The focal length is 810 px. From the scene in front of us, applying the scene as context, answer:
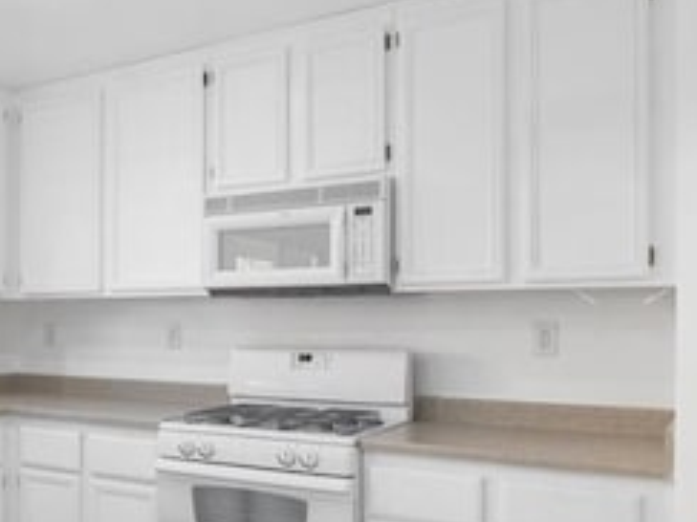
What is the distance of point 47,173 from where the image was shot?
379cm

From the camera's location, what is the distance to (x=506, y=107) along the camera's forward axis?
2982mm

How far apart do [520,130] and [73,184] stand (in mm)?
1978

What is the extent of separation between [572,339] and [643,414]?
0.33 m

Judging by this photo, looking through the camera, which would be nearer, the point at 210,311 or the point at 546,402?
the point at 546,402

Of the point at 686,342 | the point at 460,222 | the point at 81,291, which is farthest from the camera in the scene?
the point at 81,291

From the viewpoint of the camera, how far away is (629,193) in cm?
281

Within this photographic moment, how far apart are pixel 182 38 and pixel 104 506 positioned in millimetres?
1954

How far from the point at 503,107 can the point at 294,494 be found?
58.1 inches

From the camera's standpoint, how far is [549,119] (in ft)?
9.58

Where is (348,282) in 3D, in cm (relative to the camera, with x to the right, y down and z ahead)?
(-3, 9, 306)

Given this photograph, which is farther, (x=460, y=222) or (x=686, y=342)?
(x=460, y=222)

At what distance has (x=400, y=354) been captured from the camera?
324 cm

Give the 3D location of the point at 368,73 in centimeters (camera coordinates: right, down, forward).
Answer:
(3, -67, 318)

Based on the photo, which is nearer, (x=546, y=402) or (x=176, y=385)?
(x=546, y=402)

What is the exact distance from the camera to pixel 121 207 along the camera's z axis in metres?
3.60

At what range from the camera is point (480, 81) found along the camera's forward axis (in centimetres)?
302

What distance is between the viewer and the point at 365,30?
3.19m

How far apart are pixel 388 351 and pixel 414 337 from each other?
0.14m

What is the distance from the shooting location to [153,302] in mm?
3880

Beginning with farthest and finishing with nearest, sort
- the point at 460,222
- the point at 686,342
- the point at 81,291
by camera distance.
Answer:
the point at 81,291 → the point at 460,222 → the point at 686,342

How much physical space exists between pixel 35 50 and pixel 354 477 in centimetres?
222

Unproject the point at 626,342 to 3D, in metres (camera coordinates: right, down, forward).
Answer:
(0.90, 0.30, 3.06)
